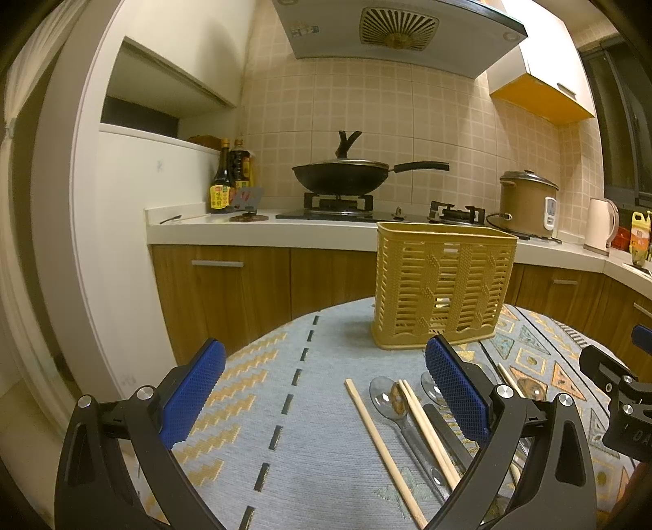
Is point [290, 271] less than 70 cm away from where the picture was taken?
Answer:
Yes
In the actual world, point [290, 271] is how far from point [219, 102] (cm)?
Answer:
87.7 cm
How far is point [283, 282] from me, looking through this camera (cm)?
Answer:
55.2 cm
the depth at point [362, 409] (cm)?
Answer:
20.0 cm
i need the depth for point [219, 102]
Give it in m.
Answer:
0.839 m
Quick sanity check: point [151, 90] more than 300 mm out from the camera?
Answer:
Yes
